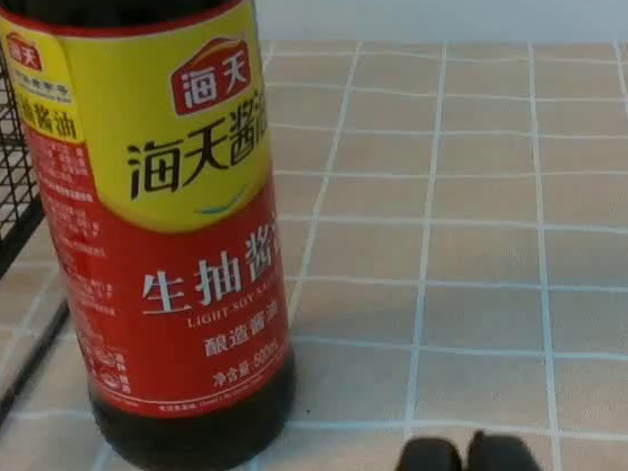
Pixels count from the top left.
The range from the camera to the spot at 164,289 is 283 millimeters.
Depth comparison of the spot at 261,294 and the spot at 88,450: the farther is the spot at 88,450.
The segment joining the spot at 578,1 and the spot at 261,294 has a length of 365 millimeters.
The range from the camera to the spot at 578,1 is 590 millimeters.
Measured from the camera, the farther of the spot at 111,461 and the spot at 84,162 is the spot at 111,461.
